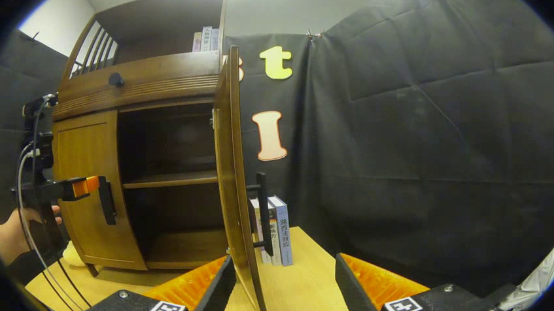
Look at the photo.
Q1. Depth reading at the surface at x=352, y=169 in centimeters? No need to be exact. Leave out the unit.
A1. 83

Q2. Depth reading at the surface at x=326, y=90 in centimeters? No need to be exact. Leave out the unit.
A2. 105

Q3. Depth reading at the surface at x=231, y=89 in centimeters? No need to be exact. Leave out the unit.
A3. 23

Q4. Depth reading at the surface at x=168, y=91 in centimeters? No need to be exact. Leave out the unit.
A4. 46

